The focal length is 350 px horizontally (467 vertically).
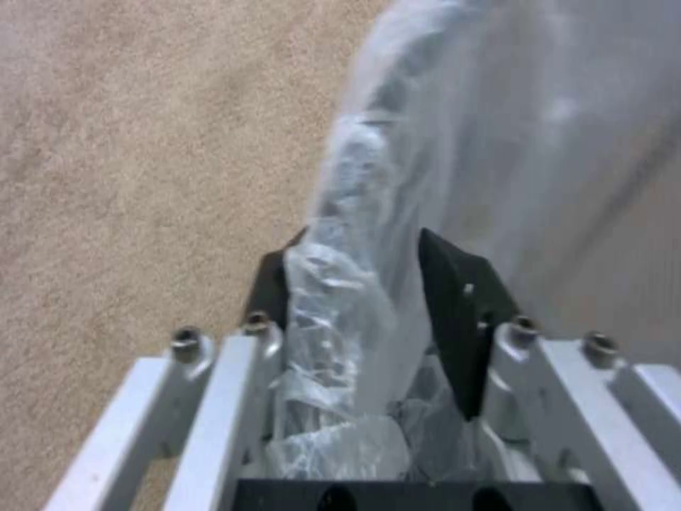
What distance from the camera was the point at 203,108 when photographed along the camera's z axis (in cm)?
43.2

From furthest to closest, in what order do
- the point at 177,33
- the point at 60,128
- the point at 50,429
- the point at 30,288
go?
the point at 177,33 > the point at 60,128 > the point at 30,288 > the point at 50,429

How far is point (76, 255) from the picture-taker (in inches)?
13.97

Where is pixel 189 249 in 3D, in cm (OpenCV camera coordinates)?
(-15.8, -0.6, 35.8)

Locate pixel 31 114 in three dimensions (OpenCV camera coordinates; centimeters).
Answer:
(-39.0, -13.5, 42.7)

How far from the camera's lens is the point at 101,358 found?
31.6 centimetres

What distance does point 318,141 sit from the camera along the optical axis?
1.330 feet

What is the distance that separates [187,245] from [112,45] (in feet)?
0.960

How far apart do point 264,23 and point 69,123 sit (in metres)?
0.271

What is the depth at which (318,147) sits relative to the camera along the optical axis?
0.402 metres

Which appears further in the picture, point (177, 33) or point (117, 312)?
point (177, 33)

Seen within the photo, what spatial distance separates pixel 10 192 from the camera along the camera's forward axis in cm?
38.3

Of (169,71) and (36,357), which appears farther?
(169,71)

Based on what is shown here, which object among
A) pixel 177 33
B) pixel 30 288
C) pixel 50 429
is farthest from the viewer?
pixel 177 33

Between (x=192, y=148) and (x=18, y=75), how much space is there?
0.889ft

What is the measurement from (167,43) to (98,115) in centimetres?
12.1

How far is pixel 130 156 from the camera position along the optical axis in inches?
15.95

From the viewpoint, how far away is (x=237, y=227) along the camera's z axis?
1.203ft

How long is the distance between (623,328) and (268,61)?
1.430 ft

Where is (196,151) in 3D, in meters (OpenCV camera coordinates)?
(-0.172, -0.094, 0.407)

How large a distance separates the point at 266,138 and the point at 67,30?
344 mm

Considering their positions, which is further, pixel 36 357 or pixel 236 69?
pixel 236 69

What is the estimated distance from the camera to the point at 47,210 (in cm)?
37.5
